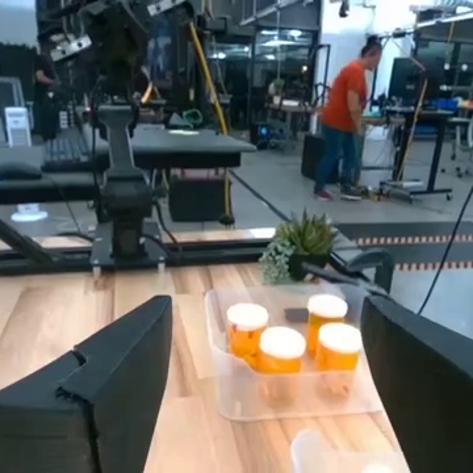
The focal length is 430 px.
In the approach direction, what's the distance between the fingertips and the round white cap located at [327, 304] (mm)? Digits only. 350
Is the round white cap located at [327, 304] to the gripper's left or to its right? right
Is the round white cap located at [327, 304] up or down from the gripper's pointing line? down
